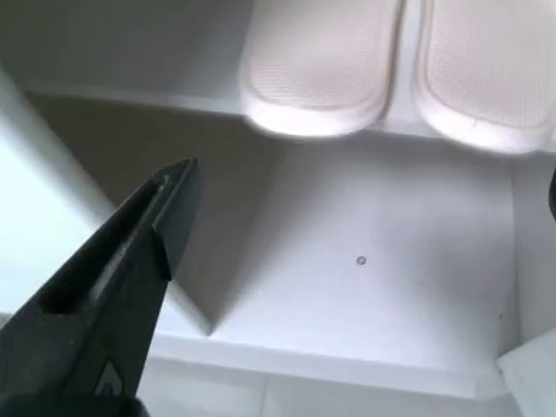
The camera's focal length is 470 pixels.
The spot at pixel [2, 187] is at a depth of 21.2 centimetres.
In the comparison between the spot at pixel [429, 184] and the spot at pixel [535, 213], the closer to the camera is the spot at pixel [535, 213].
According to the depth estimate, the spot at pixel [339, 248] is 43.3 centimetres from the camera.
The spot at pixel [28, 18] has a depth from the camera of 30.2 centimetres.
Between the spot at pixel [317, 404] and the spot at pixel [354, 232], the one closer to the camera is the spot at pixel [354, 232].
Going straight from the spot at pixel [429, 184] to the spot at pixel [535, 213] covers 10.5 centimetres.
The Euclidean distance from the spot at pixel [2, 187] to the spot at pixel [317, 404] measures 41.8 centimetres.
